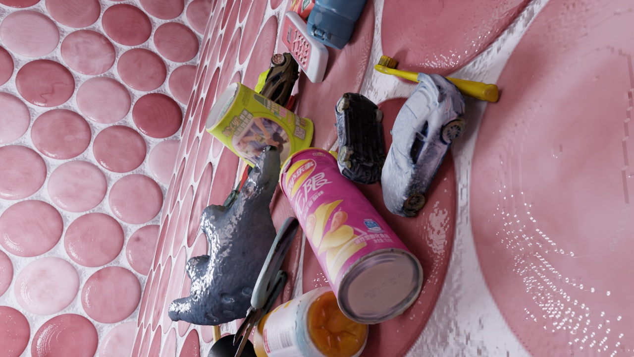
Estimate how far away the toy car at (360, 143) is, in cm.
45.6
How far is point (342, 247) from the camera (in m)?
0.391
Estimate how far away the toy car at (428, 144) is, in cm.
36.6
